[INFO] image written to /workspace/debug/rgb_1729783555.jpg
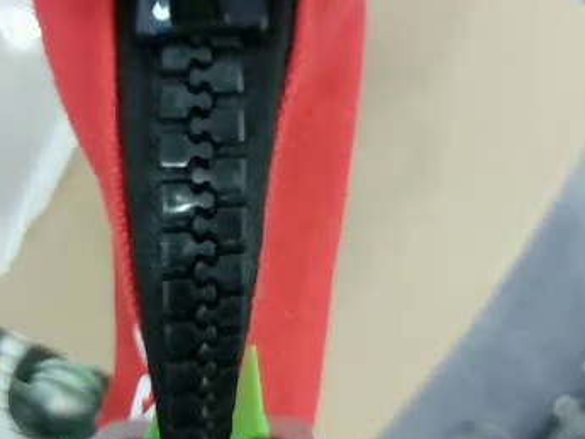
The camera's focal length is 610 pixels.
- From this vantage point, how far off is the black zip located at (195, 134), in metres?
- 0.086 m
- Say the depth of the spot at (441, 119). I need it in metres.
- 0.587 m
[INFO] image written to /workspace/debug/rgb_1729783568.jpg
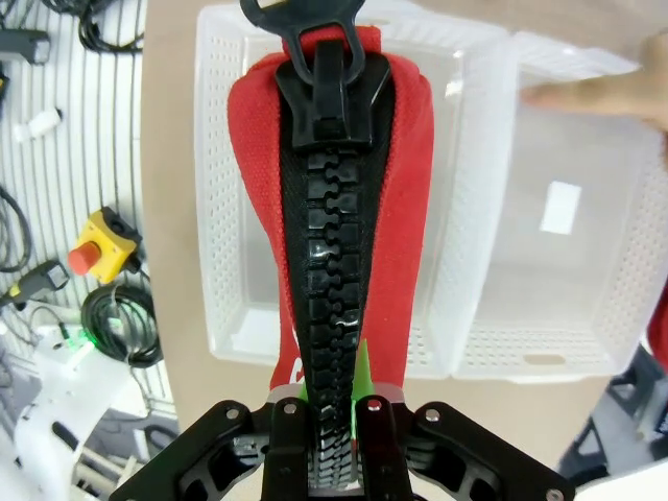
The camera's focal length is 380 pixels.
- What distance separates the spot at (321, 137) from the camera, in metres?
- 0.083 m
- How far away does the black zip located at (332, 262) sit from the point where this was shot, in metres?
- 0.090 m
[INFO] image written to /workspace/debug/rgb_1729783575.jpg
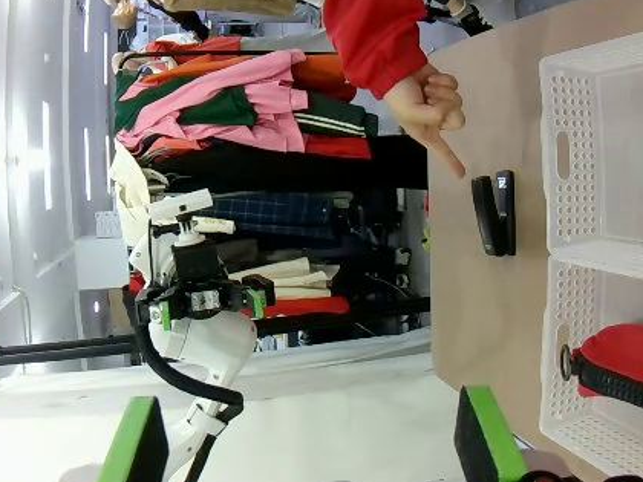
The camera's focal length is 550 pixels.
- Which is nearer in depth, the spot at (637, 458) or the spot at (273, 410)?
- the spot at (637, 458)
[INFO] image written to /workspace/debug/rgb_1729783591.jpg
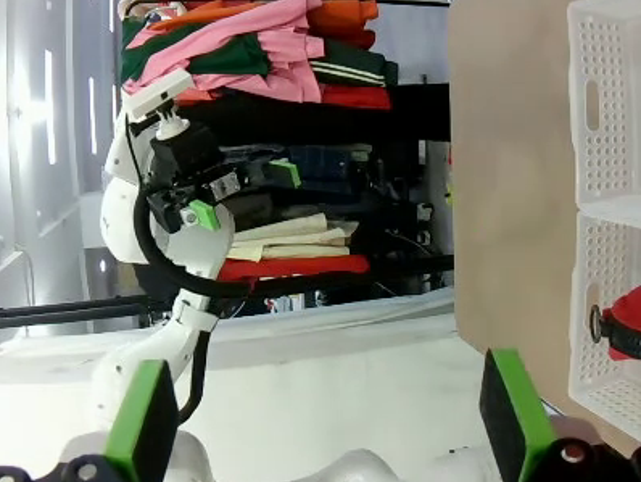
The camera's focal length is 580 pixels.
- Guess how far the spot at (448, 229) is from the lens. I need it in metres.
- 3.058 m
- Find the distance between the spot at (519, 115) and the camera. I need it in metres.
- 0.771 m
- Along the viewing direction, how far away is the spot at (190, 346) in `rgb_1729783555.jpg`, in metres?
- 0.095 m
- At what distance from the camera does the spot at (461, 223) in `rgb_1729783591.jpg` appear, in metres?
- 0.982 m
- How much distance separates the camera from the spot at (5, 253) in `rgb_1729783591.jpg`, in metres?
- 3.600 m
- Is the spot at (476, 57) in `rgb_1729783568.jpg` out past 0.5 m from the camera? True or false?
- false
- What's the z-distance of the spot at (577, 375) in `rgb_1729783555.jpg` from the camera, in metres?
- 2.028 m
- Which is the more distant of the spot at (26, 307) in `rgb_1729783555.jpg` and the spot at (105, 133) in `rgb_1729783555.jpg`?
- the spot at (26, 307) in `rgb_1729783555.jpg`
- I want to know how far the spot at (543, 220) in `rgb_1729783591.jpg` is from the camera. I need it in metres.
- 0.744 m
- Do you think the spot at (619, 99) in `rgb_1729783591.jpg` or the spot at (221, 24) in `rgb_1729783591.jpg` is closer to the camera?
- the spot at (619, 99) in `rgb_1729783591.jpg`
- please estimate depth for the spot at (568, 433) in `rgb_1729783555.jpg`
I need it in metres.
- 2.063 m
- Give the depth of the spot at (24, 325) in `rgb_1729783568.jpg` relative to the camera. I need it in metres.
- 0.571 m
